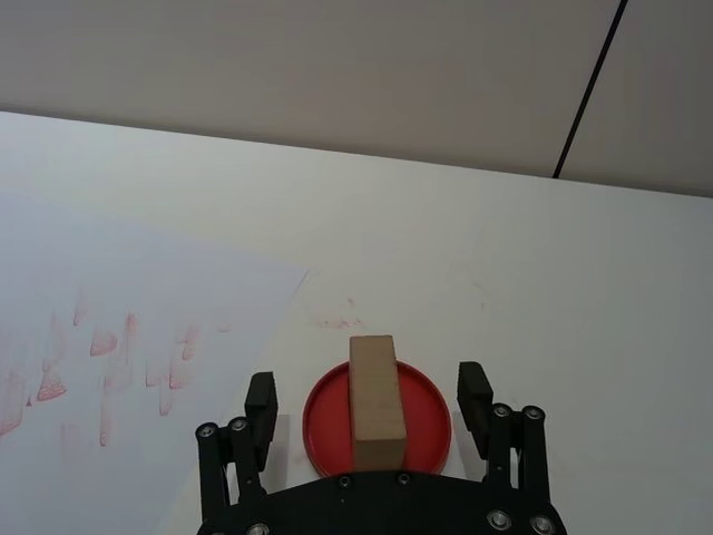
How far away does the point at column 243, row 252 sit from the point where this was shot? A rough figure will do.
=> 30cm
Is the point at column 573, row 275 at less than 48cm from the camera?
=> yes
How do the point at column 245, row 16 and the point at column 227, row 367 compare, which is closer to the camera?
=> the point at column 227, row 367
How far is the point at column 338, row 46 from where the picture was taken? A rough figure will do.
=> 35cm
